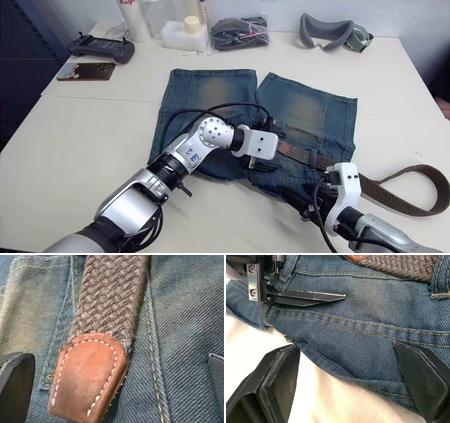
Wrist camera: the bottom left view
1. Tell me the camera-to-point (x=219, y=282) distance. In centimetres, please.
roughly 11.4 centimetres
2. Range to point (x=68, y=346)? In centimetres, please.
roughly 12.2 centimetres
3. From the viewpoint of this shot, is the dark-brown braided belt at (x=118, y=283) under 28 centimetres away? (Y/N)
Y
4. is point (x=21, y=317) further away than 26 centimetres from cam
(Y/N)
N
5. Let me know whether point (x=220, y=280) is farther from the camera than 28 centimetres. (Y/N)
N
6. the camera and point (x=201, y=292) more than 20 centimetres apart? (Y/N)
N
